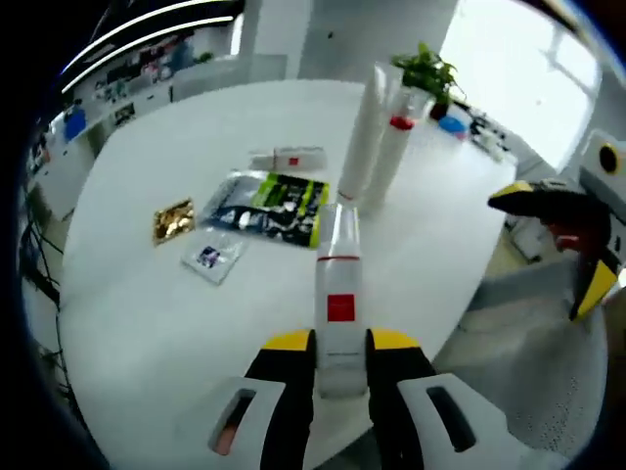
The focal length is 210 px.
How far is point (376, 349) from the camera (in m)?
0.081
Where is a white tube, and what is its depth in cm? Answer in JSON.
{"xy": [373, 112], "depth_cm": 15.8}
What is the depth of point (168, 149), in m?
0.318
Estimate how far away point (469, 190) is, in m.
0.398
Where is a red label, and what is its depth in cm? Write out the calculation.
Location: (339, 303)
Edge pixels: (328, 307), (354, 307)
Span in the image = 354 - 328 = 26 px
Physical span ≈ 1.5 cm
Distance = focal length · physical span / span in the image = 210 · 1.5 / 26 = 12.1 cm
